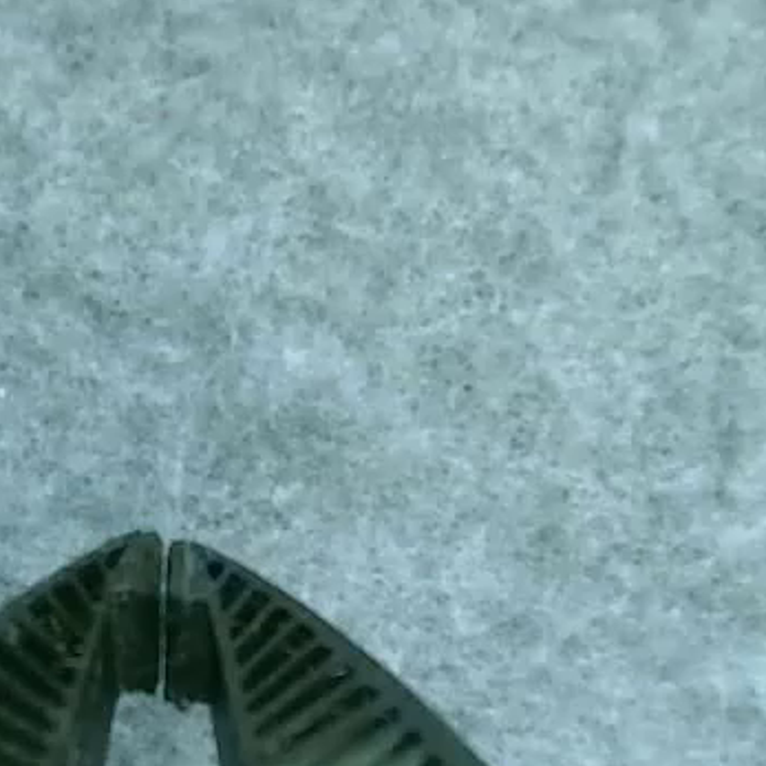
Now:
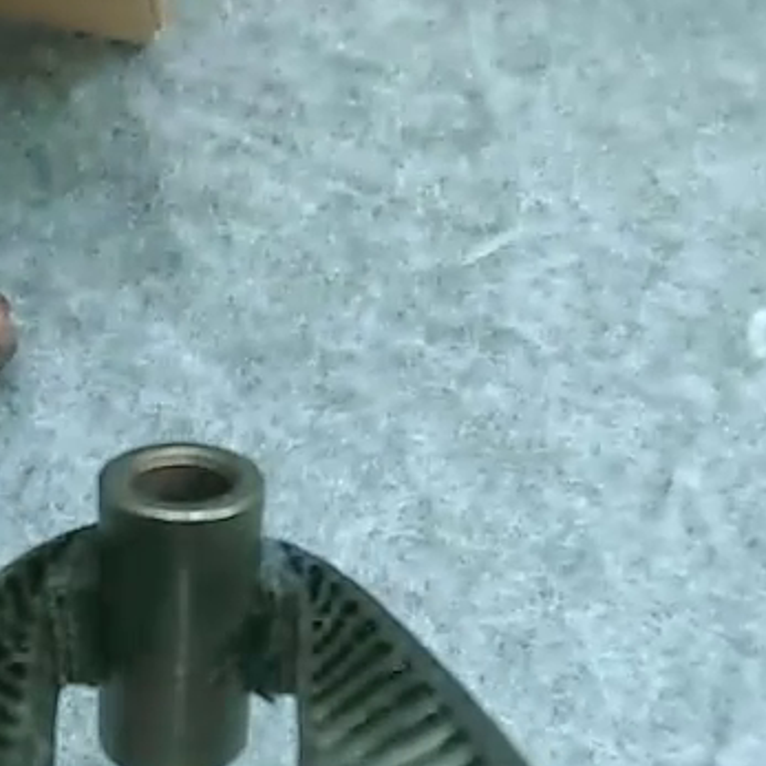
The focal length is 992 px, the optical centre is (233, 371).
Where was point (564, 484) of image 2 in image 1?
[487, 155]
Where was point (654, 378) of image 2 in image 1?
[584, 17]
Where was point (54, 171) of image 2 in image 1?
out of view
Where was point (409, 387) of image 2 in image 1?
[281, 51]
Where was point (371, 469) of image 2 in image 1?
[243, 155]
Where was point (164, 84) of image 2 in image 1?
out of view
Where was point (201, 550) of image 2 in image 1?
moved
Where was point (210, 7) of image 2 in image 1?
out of view
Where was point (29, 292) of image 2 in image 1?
out of view
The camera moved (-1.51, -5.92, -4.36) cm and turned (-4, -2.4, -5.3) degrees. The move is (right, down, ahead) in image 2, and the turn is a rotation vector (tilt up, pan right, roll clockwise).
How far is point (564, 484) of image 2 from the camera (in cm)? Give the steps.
Same point in image 1: (487, 155)
Lens distortion: small
Corrected for the turn = (487, 155) rotated by (4, 2.4, 5.3) degrees = (559, 105)
Shift in y = 105 - 484 = -379 px
Pixels from centre = 105 - 371 = -266 px
Depth = (focal length * move down - pixels from centre * move ahead) / shift = (992 * (-5.92) - (-266) * (-4.36)) / (-379) = (-5872.64 - 1159.76) / (-379) = -7032.4 / (-379) = 18.6 cm
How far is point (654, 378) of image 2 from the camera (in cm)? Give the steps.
Same point in image 1: (584, 17)
Lens distortion: small
Corrected for the turn = (584, 17) rotated by (4, 2.4, 5.3) degrees = (678, -32)
Shift in y = -32 - 378 = -410 px
Pixels from centre = -32 - 371 = -403 px
Depth = (focal length * move down - pixels from centre * move ahead) / shift = (992 * (-5.92) - (-403) * (-4.36)) / (-410) = (-5872.64 - 1757.08) / (-410) = -7629.72 / (-410) = 18.6 cm
